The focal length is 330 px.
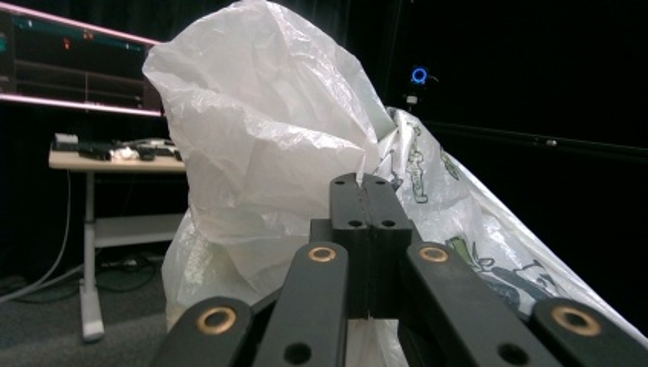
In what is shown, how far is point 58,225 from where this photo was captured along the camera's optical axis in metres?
1.625

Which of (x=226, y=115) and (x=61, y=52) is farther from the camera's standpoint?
(x=61, y=52)

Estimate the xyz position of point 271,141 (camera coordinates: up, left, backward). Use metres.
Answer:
(0.016, 0.020, -0.125)

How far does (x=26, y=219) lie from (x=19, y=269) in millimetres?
264

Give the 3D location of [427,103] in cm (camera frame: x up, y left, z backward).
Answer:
(34.5, -43.4, -140.5)

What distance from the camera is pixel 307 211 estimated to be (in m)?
0.128

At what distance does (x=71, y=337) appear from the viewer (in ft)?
4.348

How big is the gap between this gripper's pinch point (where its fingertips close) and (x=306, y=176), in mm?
23

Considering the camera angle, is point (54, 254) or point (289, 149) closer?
point (289, 149)

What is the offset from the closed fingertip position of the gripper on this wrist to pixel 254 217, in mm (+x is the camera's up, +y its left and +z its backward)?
(-6, 38, -22)

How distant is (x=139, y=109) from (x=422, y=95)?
1311mm

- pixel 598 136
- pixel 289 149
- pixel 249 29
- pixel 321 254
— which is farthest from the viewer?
pixel 598 136

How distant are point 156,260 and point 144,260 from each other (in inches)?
2.62

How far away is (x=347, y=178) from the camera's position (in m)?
0.117

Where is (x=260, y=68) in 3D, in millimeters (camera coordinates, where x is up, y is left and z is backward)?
(52, 29, -149)

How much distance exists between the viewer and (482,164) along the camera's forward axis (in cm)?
119.6

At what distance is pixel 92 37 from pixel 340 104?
1703mm

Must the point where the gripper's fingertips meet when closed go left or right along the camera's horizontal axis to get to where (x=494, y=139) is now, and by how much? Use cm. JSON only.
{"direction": "right", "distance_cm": 57.6}

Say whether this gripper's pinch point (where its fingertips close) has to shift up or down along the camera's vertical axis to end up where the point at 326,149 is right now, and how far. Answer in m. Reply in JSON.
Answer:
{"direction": "up", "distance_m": 0.021}

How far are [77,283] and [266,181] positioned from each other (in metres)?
2.030

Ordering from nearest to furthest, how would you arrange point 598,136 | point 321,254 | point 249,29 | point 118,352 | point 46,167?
point 321,254 → point 249,29 → point 598,136 → point 118,352 → point 46,167

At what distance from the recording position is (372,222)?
84 mm

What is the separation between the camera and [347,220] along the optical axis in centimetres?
8.4

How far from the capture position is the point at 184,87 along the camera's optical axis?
0.138 meters

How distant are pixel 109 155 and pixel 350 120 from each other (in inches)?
54.69

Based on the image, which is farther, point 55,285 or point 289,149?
point 55,285

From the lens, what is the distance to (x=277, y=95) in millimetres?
147
